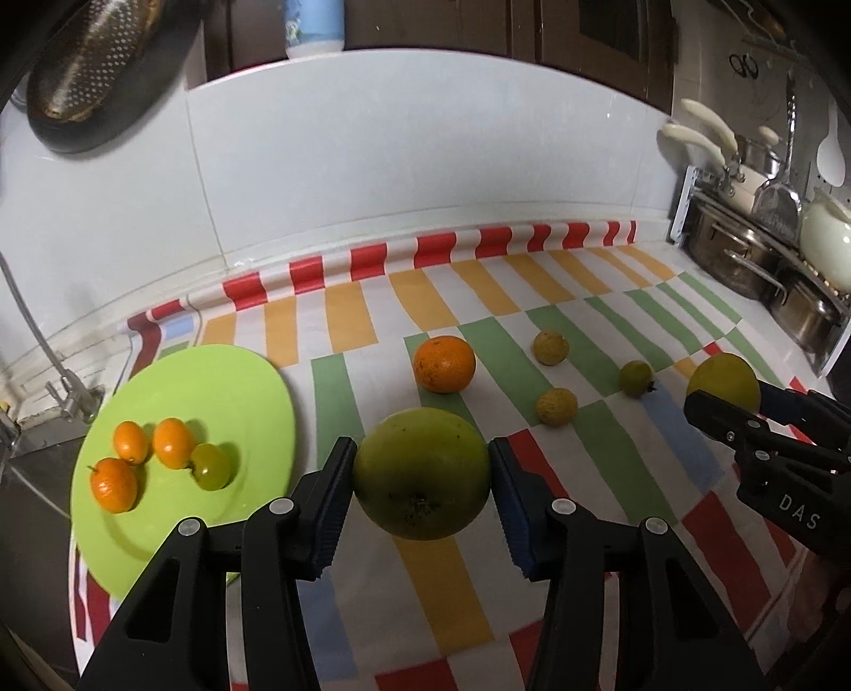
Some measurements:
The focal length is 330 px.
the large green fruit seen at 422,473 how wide roughly 4.5 centimeters
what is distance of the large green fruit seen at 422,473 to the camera 9.3 centimeters from the camera.
